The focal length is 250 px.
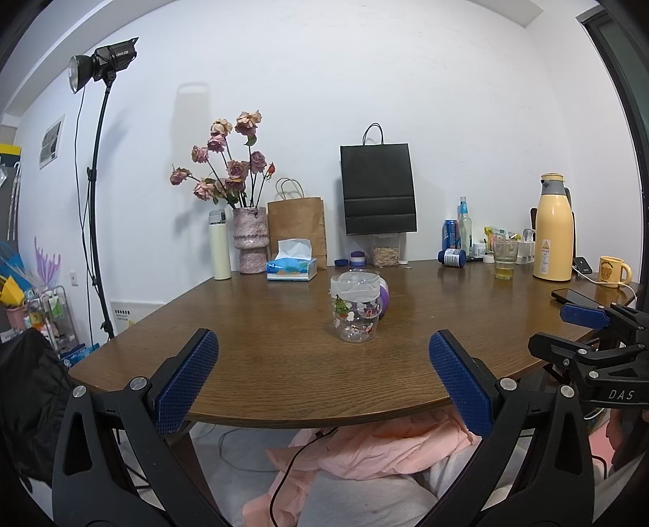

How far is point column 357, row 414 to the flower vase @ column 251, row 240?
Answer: 28.9 in
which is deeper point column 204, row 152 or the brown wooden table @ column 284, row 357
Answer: Point column 204, row 152
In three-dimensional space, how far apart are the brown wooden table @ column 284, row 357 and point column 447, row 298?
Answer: 14.5 in
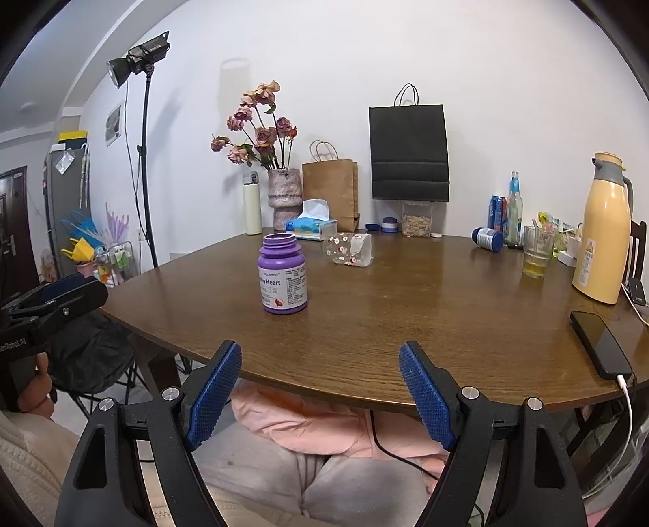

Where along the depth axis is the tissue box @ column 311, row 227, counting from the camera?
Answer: 28.6 in
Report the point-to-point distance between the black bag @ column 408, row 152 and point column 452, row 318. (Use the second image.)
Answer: 23.1 in
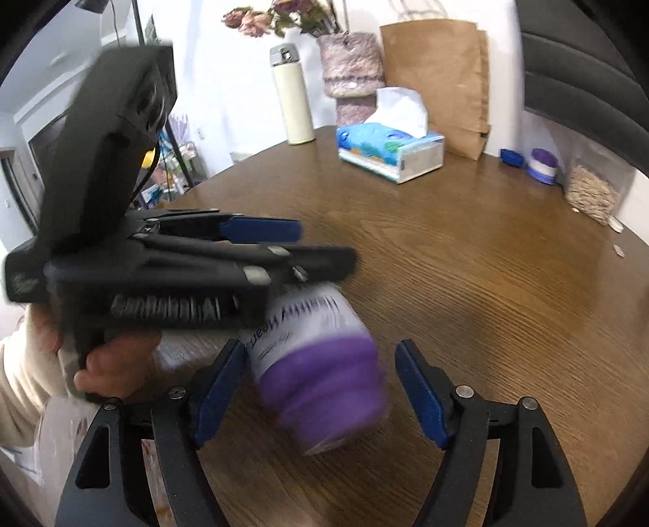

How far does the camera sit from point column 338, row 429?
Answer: 3.1 in
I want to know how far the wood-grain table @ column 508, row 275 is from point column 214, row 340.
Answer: 9.8 in
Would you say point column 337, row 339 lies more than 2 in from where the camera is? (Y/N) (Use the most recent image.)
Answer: Y
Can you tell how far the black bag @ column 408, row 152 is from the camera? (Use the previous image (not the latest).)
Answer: 26.4 in
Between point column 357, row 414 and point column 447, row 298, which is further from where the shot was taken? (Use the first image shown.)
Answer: Point column 447, row 298
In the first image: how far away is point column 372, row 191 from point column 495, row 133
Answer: 31.6 in
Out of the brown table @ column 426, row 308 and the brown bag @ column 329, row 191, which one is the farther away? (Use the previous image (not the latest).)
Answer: The brown bag
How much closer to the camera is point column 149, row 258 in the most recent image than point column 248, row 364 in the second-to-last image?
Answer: 6.2 in
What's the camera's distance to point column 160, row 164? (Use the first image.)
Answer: 35.5 in
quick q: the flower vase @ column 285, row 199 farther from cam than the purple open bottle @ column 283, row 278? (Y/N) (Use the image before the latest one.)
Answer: Y
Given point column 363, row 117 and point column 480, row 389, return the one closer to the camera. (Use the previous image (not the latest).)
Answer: Point column 480, row 389
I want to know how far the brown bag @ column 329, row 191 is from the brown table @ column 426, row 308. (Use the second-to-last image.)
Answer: 25.9 in
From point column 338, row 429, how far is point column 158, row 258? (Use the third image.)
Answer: 3.4 in
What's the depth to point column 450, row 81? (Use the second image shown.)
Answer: 24.0 in
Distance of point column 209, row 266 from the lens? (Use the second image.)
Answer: 21.4 in
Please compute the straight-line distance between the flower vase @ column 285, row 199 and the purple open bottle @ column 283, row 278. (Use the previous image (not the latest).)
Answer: 25.5 in
